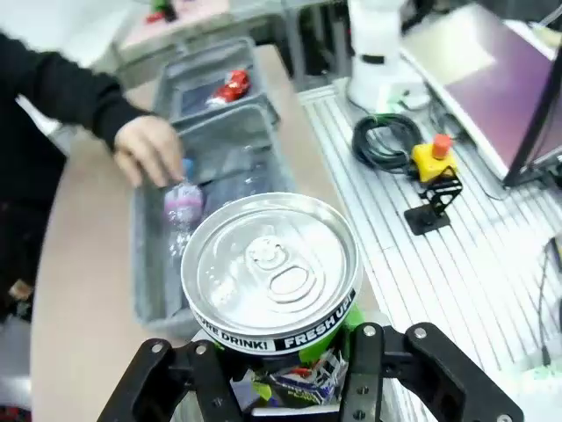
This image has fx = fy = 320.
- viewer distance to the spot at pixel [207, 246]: 11.0 cm
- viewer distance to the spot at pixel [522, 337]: 40.7 cm
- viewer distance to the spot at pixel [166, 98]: 64.3 cm
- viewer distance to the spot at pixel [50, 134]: 83.9 cm
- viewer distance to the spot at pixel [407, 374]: 9.5 cm
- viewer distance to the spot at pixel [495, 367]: 39.6 cm
